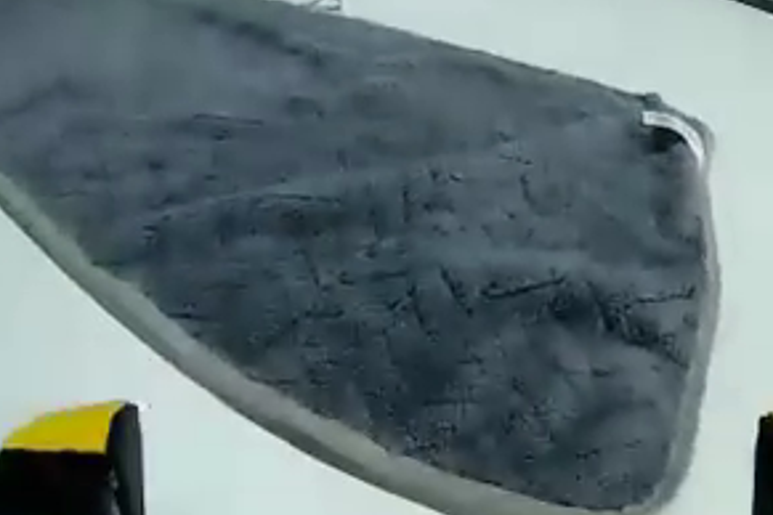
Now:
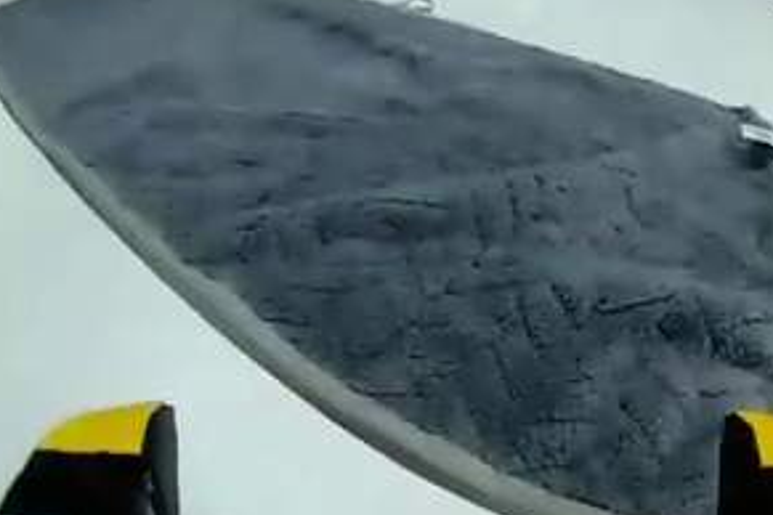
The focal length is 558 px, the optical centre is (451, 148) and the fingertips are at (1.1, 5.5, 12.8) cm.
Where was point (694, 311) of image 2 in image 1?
[585, 293]
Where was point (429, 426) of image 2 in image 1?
[322, 410]
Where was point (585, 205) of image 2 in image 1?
[479, 194]
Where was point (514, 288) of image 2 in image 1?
[405, 275]
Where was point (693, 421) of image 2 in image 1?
[585, 399]
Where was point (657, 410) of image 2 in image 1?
[548, 389]
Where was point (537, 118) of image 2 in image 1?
[438, 111]
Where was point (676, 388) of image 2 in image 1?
[567, 368]
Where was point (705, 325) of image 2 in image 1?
[597, 305]
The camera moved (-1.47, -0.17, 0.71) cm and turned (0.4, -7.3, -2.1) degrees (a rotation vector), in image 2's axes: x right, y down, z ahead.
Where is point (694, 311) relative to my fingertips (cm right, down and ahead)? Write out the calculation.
In image 1: (585, 293)
Lens distortion: too large to triangulate
Depth ≈ 18.0 cm
Right of the camera ≈ 8.7 cm
Down from the camera ≈ 5.9 cm
Offset = (right, down, depth) - fingertips = (8.7, 5.9, 18.0) - (1.1, 5.5, 12.8) = (7.6, 0.4, 5.2) cm
Would the fingertips close on that exact spot? no
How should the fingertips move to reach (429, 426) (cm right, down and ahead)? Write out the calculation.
In image 1: (322, 410)
Lens distortion: too large to triangulate
Depth ≈ 14.3 cm
Right of the camera ≈ -0.6 cm
Down from the camera ≈ 7.8 cm
Offset = (right, down, depth) - fingertips = (-0.6, 7.8, 14.3) - (1.1, 5.5, 12.8) = (-1.7, 2.3, 1.5) cm
Would the fingertips close on that exact spot? no
